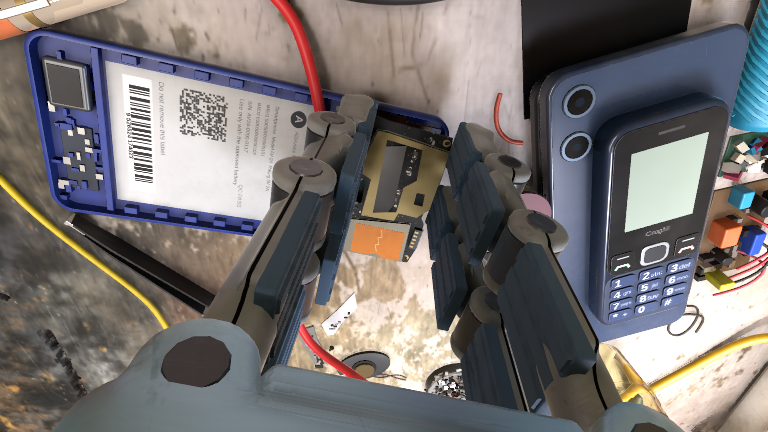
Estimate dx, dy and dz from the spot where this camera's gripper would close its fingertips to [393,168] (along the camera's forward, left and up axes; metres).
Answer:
(0.017, 0.003, 0.010)

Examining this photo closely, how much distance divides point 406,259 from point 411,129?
64mm

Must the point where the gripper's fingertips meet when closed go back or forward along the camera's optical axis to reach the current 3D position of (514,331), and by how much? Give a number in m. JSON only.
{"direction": "back", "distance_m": 0.059}

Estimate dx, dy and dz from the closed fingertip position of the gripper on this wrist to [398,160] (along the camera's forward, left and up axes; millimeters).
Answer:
(15, 1, 13)

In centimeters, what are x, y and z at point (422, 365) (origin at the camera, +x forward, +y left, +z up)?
(26.1, -2.5, -9.6)

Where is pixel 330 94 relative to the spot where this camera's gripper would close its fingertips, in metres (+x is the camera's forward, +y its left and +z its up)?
(0.007, 0.027, 0.037)

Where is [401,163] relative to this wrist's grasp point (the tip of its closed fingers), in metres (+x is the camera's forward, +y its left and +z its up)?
(0.016, 0.000, 0.012)

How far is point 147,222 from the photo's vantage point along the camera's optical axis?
185mm

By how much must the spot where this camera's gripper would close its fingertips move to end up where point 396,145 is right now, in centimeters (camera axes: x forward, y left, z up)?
(1.2, 0.2, 1.8)

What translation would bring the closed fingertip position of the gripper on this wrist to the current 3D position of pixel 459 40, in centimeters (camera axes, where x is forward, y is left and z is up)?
(0.8, -2.2, 5.8)

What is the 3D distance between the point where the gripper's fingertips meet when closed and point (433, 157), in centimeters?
2.2

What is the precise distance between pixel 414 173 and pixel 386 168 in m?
0.012

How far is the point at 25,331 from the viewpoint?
0.694 feet

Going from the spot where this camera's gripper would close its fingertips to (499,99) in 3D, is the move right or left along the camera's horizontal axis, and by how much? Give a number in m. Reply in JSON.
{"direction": "right", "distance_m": 0.041}

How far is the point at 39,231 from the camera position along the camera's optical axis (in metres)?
0.181

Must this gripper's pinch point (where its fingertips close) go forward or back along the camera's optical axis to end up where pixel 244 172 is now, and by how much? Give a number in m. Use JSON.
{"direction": "forward", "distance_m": 0.025}

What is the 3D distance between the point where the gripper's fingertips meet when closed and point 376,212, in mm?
31

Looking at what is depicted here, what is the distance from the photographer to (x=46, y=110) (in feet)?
0.496

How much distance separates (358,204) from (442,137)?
4.7cm

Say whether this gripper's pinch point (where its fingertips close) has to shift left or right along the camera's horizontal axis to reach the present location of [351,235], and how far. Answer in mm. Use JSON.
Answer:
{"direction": "left", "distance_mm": 22}
